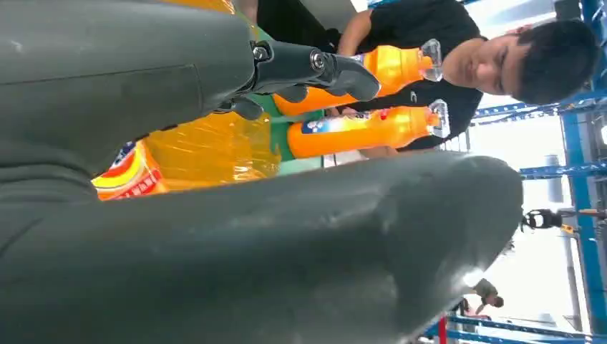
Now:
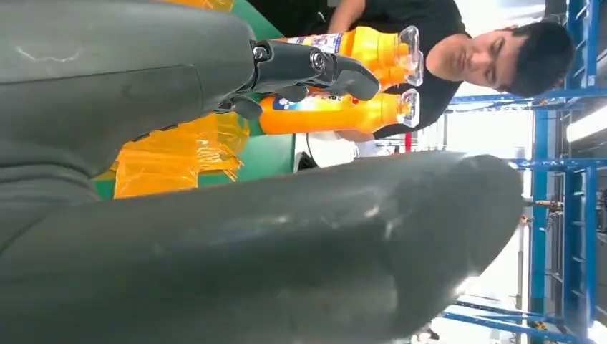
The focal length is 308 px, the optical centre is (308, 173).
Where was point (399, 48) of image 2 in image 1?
[422, 62]
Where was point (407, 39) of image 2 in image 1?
[429, 52]
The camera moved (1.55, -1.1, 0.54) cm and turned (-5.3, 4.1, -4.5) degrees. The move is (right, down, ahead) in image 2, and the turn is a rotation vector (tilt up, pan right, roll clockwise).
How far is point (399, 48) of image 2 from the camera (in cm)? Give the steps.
In image 1: (422, 62)
Lens distortion: small
Without the rotation = (422, 62) rotated by (5.3, -4.1, 4.5) degrees = (411, 41)
Shift in x = 411 - 399 = 12 px
Pixels from centre = 411 - 308 = 103 px
Depth = (focal length * move right - pixels from centre * move ahead) / shift = (308 * 1.55 - 103 * 0.54) / 12 = (477.4 - 55.62) / 12 = 421.78 / 12 = 35.1 cm
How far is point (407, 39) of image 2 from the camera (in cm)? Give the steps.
In image 1: (429, 52)
Lens distortion: small
Without the rotation = (429, 52) rotated by (5.3, -4.1, 4.5) degrees = (419, 31)
Shift in x = 419 - 407 = 12 px
Pixels from centre = 419 - 308 = 111 px
Depth = (focal length * move right - pixels from centre * move ahead) / shift = (308 * 1.55 - 111 * 0.54) / 12 = (477.4 - 59.94) / 12 = 417.46 / 12 = 34.8 cm
